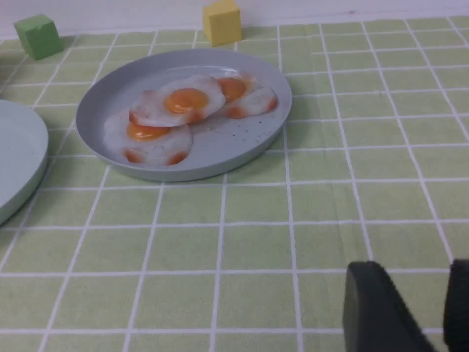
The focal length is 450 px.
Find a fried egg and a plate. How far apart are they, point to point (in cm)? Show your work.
Fried egg: at (153, 146), depth ≈ 36.6 cm
Plate: at (232, 140), depth ≈ 37.3 cm
Offset across the image ≈ 6.5 cm
Depth offset = 37.3 - 36.6 = 0.7 cm
Straight-line distance = √(offset across the image² + depth offset²) = √(6.5² + 0.7²) = 6.5 cm
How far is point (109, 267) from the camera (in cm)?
29.0
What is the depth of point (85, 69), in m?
0.49
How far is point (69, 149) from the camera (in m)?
0.39
